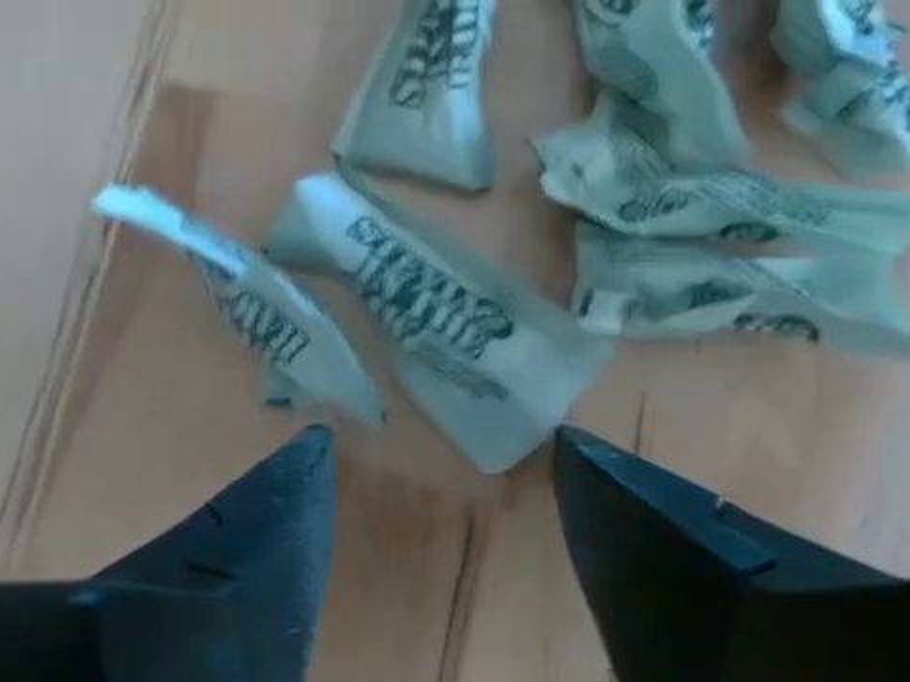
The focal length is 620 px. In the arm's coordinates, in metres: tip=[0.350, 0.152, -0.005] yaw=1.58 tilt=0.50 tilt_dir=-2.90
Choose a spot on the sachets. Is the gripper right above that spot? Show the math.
Sachets: at (422, 312)
Going straight down, the gripper lands at: (448, 448)
Error right in the image ≈ -0.005 m
Error up in the image ≈ 0.023 m
Image right, in the arm's axes = (cos(yaw), sin(yaw)) = (cos(1.58), sin(1.58)) = (-0.009, 1.000)
Image up, in the arm's axes = (-sin(yaw), cos(yaw)) = (-1.000, -0.009)
Move = error right · image right + error up · image up = -0.005 · (-0.009, 1.000) + 0.023 · (-1.000, -0.009) = (-0.023, -0.005) m
New position = tip + move = (0.350, 0.152) + (-0.023, -0.005) = (0.327, 0.147) m
Distance to move = √((-0.023)² + (-0.005)²) = 0.024 m
Lined up (within 0.02 m)? 0.024 ≥ 0.02, so no
